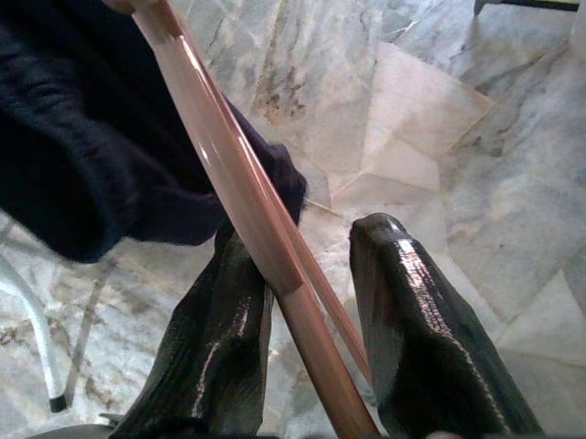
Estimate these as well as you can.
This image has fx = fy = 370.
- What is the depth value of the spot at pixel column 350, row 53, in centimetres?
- 100.6 cm
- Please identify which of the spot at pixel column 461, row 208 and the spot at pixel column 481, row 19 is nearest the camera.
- the spot at pixel column 461, row 208
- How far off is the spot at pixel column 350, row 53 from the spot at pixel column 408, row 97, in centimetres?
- 21.8 cm
